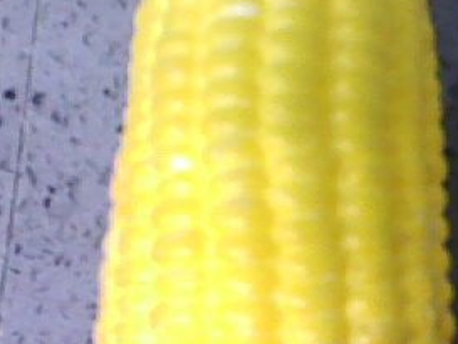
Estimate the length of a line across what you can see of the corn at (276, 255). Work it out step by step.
Real size ≈ 4.4 cm
Edge pixels: (106, 255), (443, 255)
Apparent size = 443 − 106 = 337 px
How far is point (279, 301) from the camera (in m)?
0.095
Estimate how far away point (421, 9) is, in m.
0.112
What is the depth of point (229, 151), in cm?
9.6
